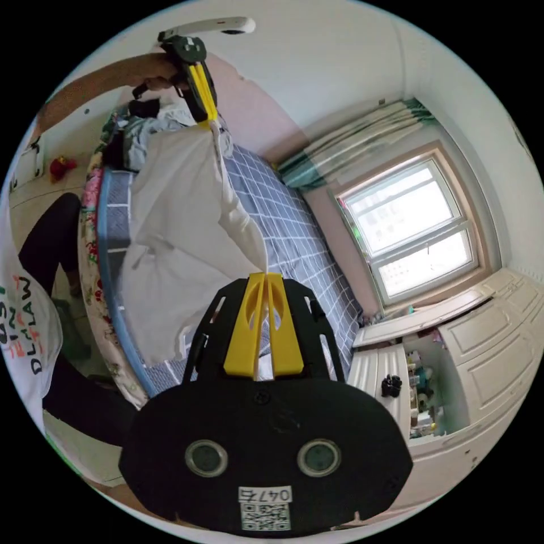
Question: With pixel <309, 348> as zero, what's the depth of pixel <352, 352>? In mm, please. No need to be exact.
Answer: 1134 millimetres

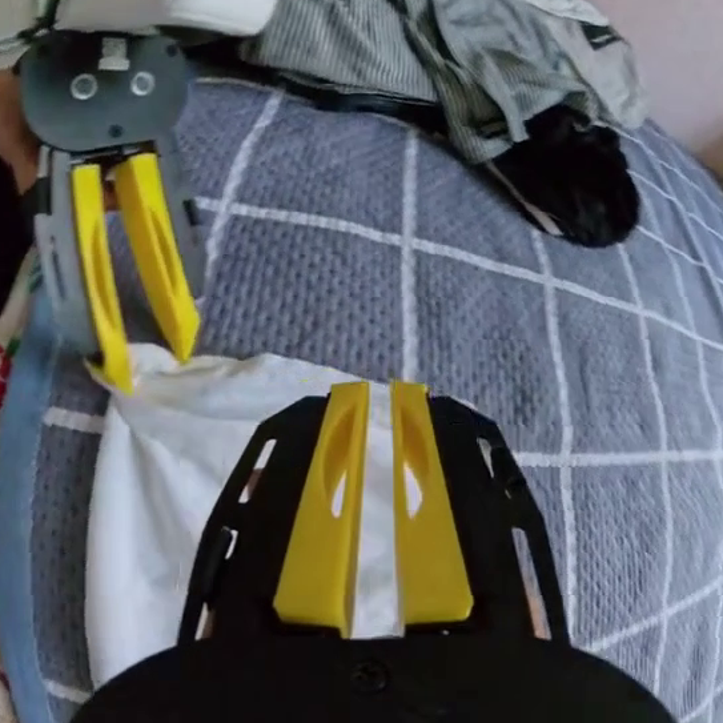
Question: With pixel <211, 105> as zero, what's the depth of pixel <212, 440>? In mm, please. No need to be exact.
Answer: -80 millimetres

